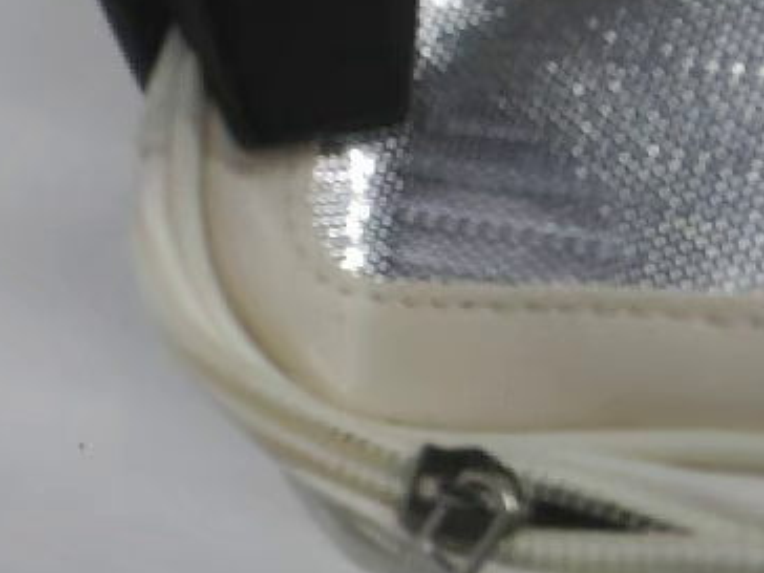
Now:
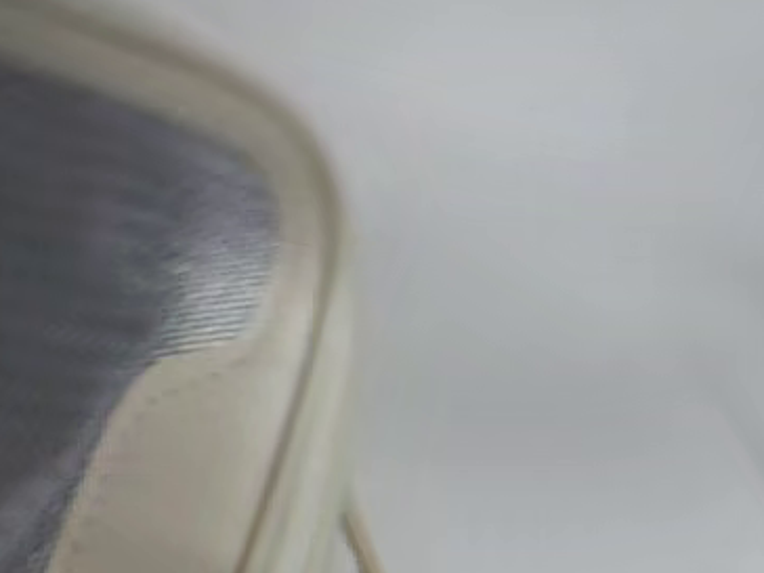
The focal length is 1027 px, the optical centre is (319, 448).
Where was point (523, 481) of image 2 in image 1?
out of view
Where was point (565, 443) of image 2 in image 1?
out of view
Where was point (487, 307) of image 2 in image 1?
out of view
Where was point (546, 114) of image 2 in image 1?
out of view
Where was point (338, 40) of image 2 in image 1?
out of view
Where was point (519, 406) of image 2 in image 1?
out of view
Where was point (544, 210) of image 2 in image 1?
out of view
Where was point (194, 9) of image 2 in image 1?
out of view
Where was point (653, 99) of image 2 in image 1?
out of view
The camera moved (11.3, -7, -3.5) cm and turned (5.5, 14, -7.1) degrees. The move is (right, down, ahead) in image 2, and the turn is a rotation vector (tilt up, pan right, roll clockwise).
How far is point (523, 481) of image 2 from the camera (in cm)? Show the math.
Same point in image 1: out of view, so can't triangulate
Estimated depth ~ 27.4 cm
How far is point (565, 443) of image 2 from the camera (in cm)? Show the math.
Same point in image 1: out of view, so can't triangulate
Estimated depth ~ 27.8 cm
